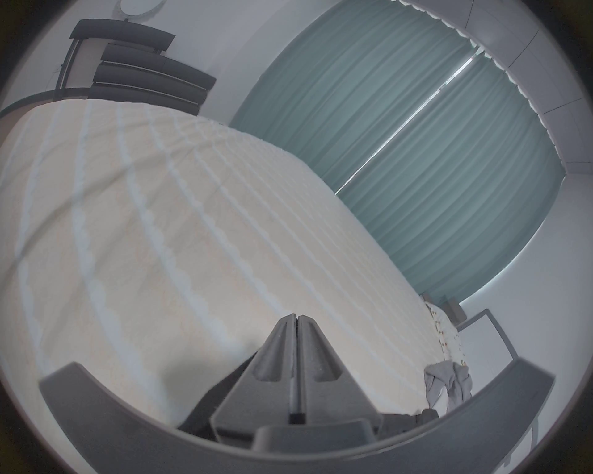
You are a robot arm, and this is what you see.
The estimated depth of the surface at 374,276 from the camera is 0.53 metres.
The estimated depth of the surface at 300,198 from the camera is 0.52 metres.
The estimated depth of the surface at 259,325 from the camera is 0.16 metres.
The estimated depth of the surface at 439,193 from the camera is 1.04 metres.
